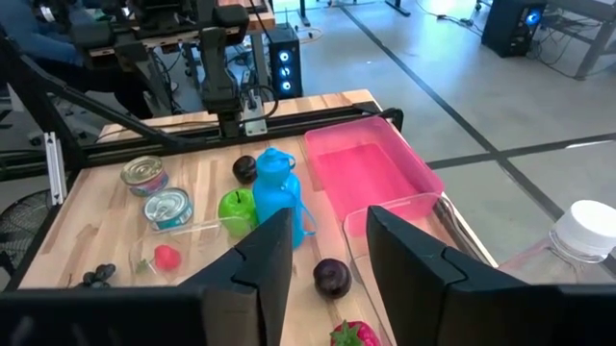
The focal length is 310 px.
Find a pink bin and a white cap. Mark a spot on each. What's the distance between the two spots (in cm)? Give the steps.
Pink bin: pixel (371, 171), depth ≈ 67.7 cm
White cap: pixel (584, 227), depth ≈ 19.3 cm
Offset in the image plane ≈ 4.8 cm
Depth offset = 67.7 − 19.3 = 48.4 cm
Distance = √(offset in the image plane² + depth offset²) = √(4.8² + 48.4²) = 48.6 cm
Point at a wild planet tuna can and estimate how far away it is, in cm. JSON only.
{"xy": [144, 176], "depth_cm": 63.4}
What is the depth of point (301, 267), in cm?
51.1
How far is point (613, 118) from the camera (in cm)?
227.3
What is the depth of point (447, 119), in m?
2.382
